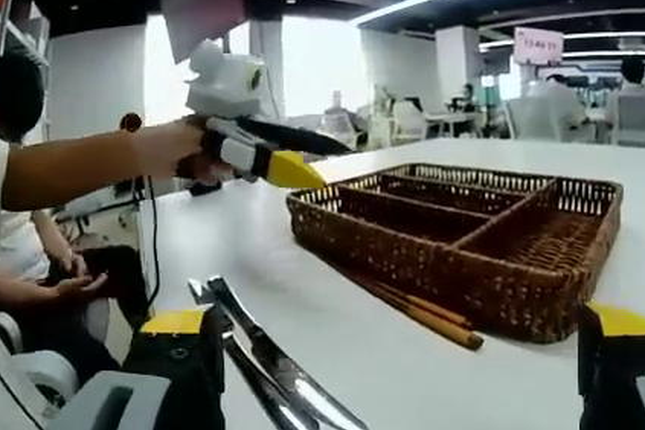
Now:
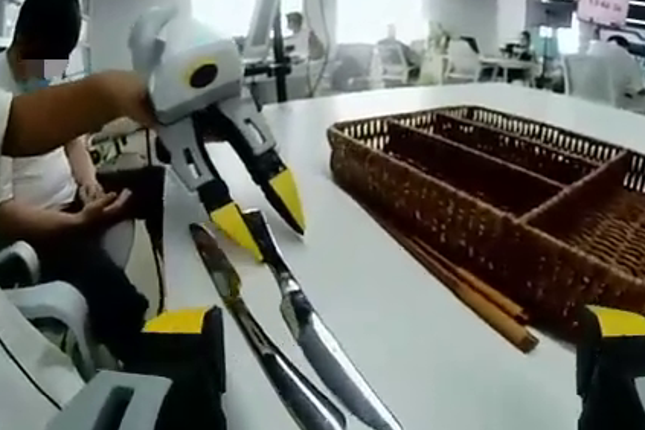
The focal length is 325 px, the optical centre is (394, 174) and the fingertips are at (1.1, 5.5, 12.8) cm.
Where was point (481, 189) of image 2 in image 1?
[424, 233]
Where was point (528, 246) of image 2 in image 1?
[460, 266]
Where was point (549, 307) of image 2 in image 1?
[490, 312]
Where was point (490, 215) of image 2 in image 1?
[425, 247]
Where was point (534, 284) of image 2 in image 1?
[472, 296]
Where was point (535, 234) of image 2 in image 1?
[464, 255]
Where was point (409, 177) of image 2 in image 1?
[359, 229]
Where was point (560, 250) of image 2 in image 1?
[485, 264]
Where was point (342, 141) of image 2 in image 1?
[299, 206]
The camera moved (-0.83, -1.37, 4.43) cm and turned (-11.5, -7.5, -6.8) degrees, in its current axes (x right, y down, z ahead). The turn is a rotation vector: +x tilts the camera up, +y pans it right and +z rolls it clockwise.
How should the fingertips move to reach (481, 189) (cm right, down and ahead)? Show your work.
Match in image 1: (424, 233)
Lens distortion: too large to triangulate
Estimated depth ≈ 29.5 cm
Right of the camera ≈ 8.1 cm
Down from the camera ≈ 1.4 cm
Offset = (right, down, depth) − fingertips = (8.1, 1.4, 29.5) − (1.1, 5.5, 12.8) = (7.0, -4.1, 16.7) cm
Would closing now pinch that exact spot? no
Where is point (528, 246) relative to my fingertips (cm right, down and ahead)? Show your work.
Match in image 1: (460, 266)
Lens distortion: small
With the camera's turn undone = (460, 266) rotated by (11.5, 7.5, 6.8) degrees = (495, 210)
Disparity in y = 210 − 246 = -36 px
Pixels from centre = 210 − 174 = 36 px
Depth = (focal length × move down − pixels from centre × move ahead) ÷ disparity = (325 × (-1.37) − 36 × 4.43) ÷ (-36) = (-445.25 − 159.48) ÷ (-36) = -604.73 ÷ (-36) = 16.8 cm
Right of the camera ≈ 7.5 cm
Down from the camera ≈ 4.0 cm
Offset = (right, down, depth) − fingertips = (7.5, 4.0, 16.8) − (1.1, 5.5, 12.8) = (6.4, -1.5, 4.0) cm
Would closing now pinch that exact spot? no
